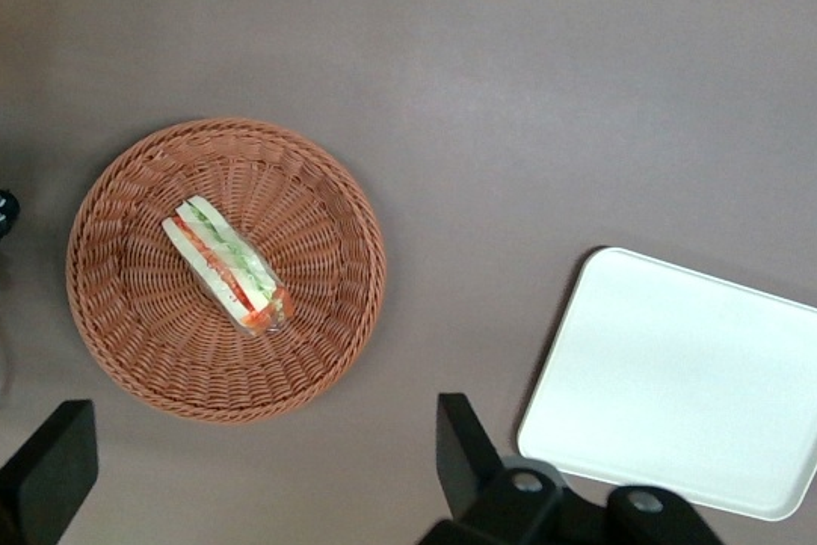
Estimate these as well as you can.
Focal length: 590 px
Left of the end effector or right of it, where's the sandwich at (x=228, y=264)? Left for the sandwich at (x=228, y=264).
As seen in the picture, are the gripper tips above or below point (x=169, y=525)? In the picture, the gripper tips are above point (x=169, y=525).
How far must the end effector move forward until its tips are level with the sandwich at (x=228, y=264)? Approx. 0.340 metres.
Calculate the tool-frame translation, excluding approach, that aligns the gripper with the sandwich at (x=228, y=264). Shift 0.084 metres to the left and 0.052 metres down.
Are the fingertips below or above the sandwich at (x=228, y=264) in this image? In the image, the fingertips are below the sandwich at (x=228, y=264).
